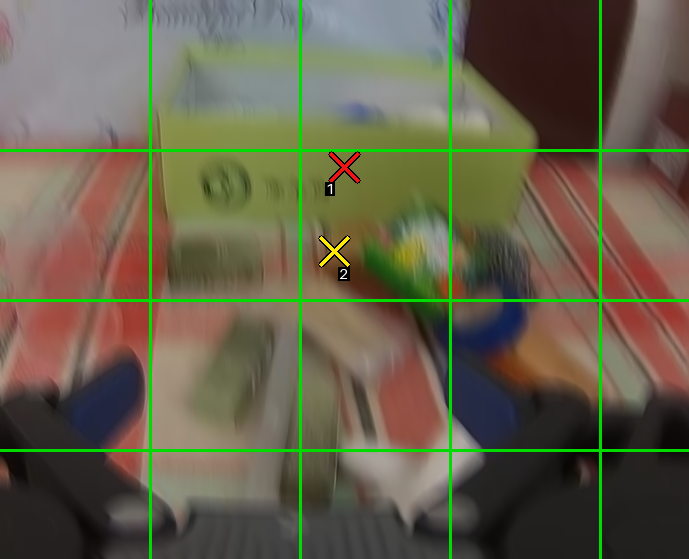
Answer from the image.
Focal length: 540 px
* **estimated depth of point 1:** 37.4 centimetres
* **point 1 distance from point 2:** 7.1 centimetres
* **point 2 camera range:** 34.0 centimetres
